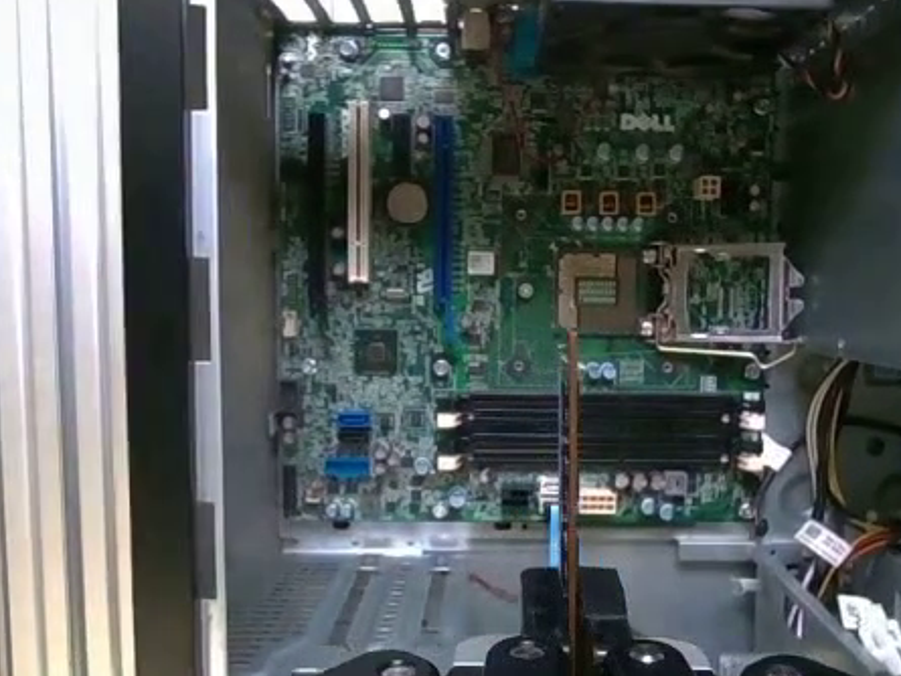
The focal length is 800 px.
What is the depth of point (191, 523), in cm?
24.9
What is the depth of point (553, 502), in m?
0.40
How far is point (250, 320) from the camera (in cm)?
35.9
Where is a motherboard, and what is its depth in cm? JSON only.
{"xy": [476, 213], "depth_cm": 39.5}
